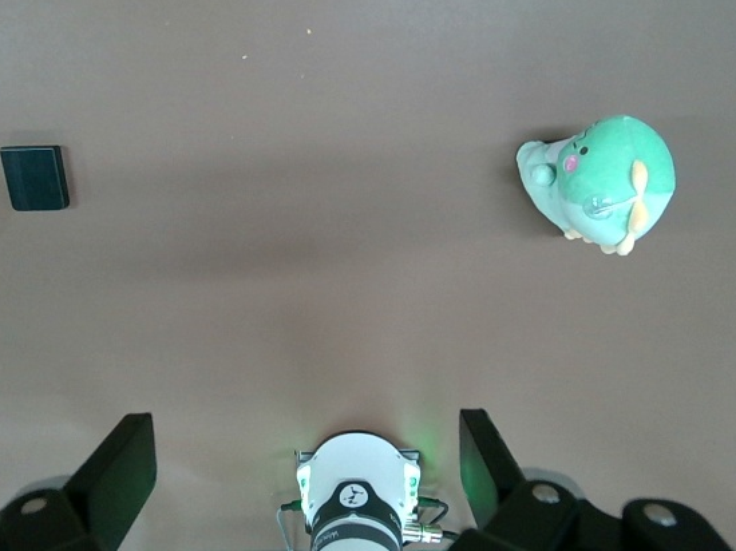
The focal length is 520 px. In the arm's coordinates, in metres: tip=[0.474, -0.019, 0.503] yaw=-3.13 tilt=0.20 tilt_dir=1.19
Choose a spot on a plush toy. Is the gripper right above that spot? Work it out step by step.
Plush toy: pixel (601, 182)
Where the gripper would land: (360, 159)
Offset right in the picture ≈ 0.226 m
Offset up in the picture ≈ 0.007 m, after correcting for the viewing angle (in raw pixels, the point is below the landing spot)
Picture right, in the arm's axes = (cos(yaw), sin(yaw)) = (cos(-3.13), sin(-3.13)) = (-1.000, -0.012)
Picture up, in the arm's axes = (-sin(yaw), cos(yaw)) = (0.012, -1.000)
Move = offset right * picture right + offset up * picture up = 0.226 * (-1.000, -0.012) + 0.007 * (0.012, -1.000) = (-0.226, -0.010) m
New position = tip + move = (0.474, -0.019) + (-0.226, -0.010) = (0.248, -0.029) m
Length of the move = sqrt((-0.226)^2 + (-0.010)^2) = 0.226 m
Lined up (within 0.02 m)? 0.226 >= 0.02, so no
